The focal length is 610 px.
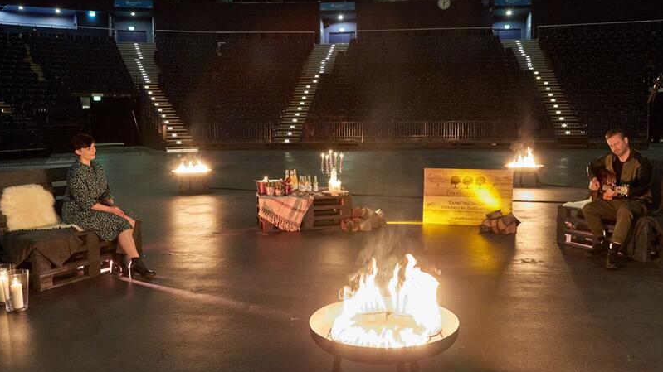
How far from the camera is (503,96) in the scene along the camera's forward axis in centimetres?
2996

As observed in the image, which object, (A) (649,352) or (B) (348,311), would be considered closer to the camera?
(B) (348,311)

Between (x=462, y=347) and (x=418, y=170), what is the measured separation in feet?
43.9

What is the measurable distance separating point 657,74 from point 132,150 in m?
25.6

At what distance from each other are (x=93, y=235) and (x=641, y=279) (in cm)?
558

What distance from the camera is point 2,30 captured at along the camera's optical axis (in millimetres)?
35768

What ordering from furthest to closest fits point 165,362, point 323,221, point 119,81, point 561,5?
1. point 561,5
2. point 119,81
3. point 323,221
4. point 165,362

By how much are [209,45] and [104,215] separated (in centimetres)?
3348

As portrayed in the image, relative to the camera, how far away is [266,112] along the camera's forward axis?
3062 centimetres

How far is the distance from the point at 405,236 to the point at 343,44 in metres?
33.6

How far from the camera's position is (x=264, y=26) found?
40.7 metres

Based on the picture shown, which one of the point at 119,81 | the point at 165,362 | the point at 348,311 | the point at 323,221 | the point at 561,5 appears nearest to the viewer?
the point at 348,311

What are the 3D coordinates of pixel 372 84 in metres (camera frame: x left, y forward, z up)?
(-2.13, 31.80, 5.31)

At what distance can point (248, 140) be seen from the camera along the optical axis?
28.6 m

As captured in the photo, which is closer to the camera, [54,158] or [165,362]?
[165,362]

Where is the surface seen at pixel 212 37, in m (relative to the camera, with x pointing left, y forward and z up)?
(7.83, 39.96, 9.74)

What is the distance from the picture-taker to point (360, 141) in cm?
2817

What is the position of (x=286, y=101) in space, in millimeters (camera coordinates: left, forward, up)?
(2372, 32252, 4488)

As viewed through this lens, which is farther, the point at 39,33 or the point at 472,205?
the point at 39,33

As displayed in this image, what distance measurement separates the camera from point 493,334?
15.3 ft

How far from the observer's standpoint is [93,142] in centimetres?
653

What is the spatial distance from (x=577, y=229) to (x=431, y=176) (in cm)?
238

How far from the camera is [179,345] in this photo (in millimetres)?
4560
